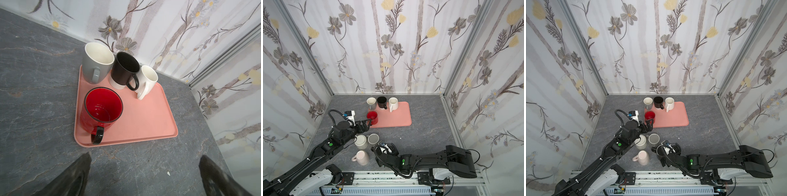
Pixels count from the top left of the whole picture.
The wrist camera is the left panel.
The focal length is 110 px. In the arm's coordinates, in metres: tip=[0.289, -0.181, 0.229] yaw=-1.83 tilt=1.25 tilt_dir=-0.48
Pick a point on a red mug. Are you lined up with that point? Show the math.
Red mug: at (101, 109)
Going straight down, the gripper lands at: (85, 183)
Offset right in the picture ≈ -0.013 m (as if seen from straight overhead; perspective puts the point's pixel right of the landing spot)
Offset up in the picture ≈ 0.165 m
Picture right, in the arm's axes = (cos(yaw), sin(yaw)) = (cos(-1.83), sin(-1.83)) = (-0.256, -0.967)
Picture up, in the arm's axes = (-sin(yaw), cos(yaw)) = (0.967, -0.256)
Move = offset right * picture right + offset up * picture up = -0.013 * (-0.256, -0.967) + 0.165 * (0.967, -0.256) = (0.163, -0.030) m
New position = tip + move = (0.289, -0.181) + (0.163, -0.030) = (0.452, -0.211) m
Distance to move = sqrt(0.163^2 + (-0.030)^2) = 0.166 m
Lined up (within 0.02 m)? 0.166 >= 0.02, so no
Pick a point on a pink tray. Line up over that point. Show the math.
Pink tray: at (147, 119)
Going straight down, the gripper lands at: (85, 183)
Offset right in the picture ≈ 0.159 m
Offset up in the picture ≈ 0.191 m
Picture right, in the arm's axes = (cos(yaw), sin(yaw)) = (cos(-1.83), sin(-1.83)) = (-0.256, -0.967)
Picture up, in the arm's axes = (-sin(yaw), cos(yaw)) = (0.967, -0.256)
Move = offset right * picture right + offset up * picture up = 0.159 * (-0.256, -0.967) + 0.191 * (0.967, -0.256) = (0.144, -0.203) m
New position = tip + move = (0.289, -0.181) + (0.144, -0.203) = (0.433, -0.384) m
Distance to move = sqrt(0.144^2 + (-0.203)^2) = 0.249 m
Lined up to begin with (within 0.02 m)? 0.249 >= 0.02, so no
